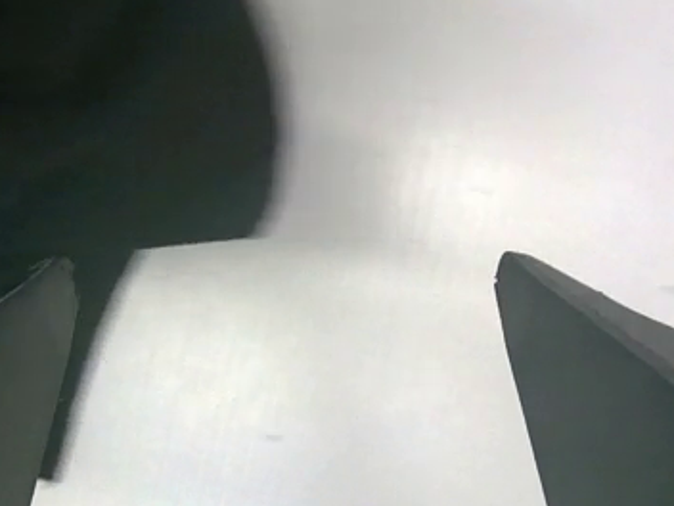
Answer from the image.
Q1. In this photo, does the point at <131, 202> lie less than 20 inches from the point the shot was taken from? (yes/no)
A1. Yes.

Q2. what is distance between the point at <374, 411> and the point at <640, 96>
(Unit: inches)
A2. 5.8 inches.

Q3. Please report the distance between the lens and the point at <516, 196>. (Unit: inches)
A3. 10.6 inches.

